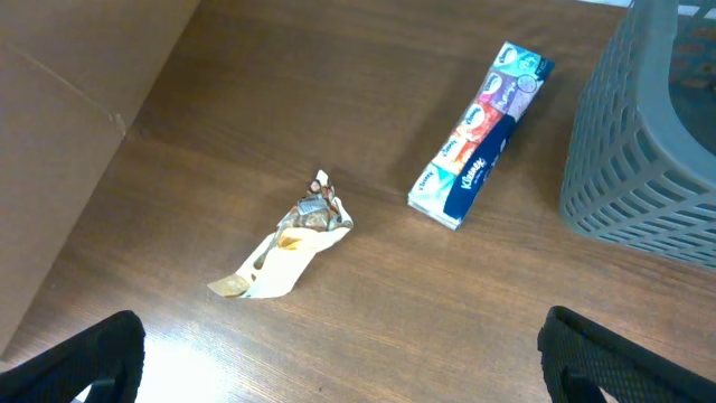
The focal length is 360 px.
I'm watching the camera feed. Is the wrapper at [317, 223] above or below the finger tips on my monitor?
Above
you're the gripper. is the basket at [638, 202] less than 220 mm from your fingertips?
No
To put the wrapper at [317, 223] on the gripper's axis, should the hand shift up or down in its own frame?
down
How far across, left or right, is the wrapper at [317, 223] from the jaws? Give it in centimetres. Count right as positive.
-5.2
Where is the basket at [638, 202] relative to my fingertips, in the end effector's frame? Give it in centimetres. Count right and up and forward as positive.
[22.7, -5.6, 19.2]
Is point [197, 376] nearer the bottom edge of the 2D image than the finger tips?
Yes
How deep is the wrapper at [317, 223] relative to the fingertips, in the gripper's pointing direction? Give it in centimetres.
32.2
